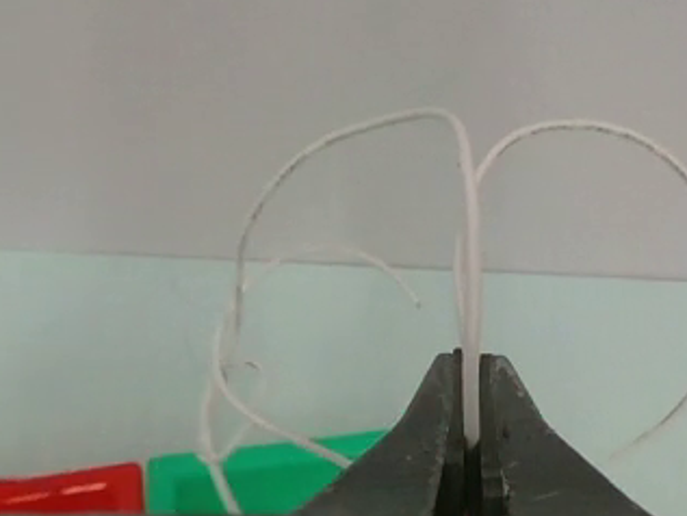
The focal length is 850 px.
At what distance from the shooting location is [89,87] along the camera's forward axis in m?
0.395

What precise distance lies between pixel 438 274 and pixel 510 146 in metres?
0.103

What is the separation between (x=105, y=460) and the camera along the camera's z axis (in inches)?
16.24

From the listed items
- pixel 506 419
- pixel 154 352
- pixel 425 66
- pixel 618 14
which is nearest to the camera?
pixel 506 419

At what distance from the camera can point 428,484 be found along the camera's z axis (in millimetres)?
88

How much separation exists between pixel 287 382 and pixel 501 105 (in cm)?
17.6

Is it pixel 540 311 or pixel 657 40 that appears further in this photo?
pixel 540 311

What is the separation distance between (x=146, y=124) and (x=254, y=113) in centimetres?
5.0

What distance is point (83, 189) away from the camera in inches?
17.57

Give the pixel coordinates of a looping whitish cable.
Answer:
(471, 228)

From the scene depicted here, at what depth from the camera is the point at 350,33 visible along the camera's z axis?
36.5cm

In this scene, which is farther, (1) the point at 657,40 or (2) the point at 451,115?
(2) the point at 451,115

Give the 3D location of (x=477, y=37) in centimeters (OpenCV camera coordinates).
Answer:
(5.8, -9.5, 36.3)

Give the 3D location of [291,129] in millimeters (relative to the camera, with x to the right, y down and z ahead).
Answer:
(-23, -60, 410)

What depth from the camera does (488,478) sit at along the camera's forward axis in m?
0.089

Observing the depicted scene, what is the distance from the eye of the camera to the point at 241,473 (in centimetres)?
32.6

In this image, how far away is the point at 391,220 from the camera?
458 mm

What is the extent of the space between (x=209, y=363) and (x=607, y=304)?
0.740 ft
